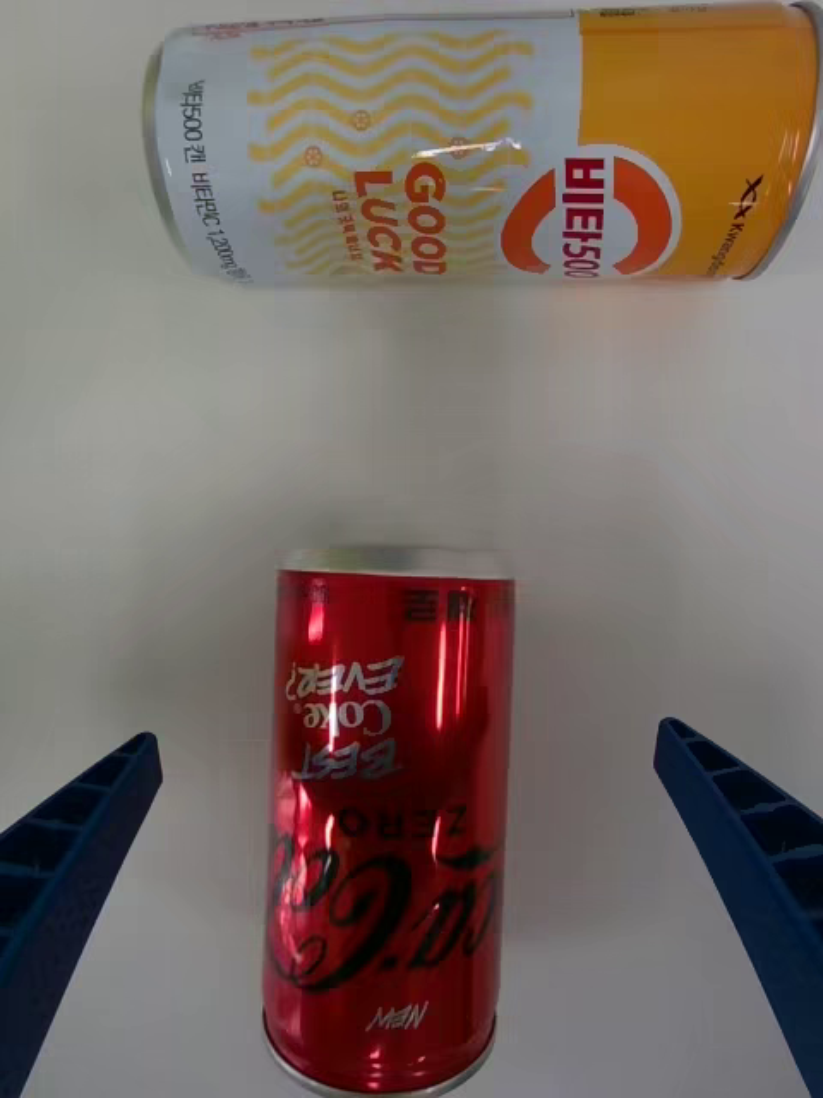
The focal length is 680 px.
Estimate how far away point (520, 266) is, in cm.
15.4
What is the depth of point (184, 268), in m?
0.186
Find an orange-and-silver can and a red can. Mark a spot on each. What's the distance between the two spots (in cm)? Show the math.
Orange-and-silver can: pixel (621, 143), depth ≈ 12.6 cm
Red can: pixel (390, 760), depth ≈ 12.5 cm
Gap in the image plane ≈ 12.4 cm
Depth gap = 12.6 - 12.5 = 0.1 cm
Straight-line distance = √(gap in the image plane² + depth gap²) = √(12.4² + 0.1²) = 12.4 cm
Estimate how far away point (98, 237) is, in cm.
18.9
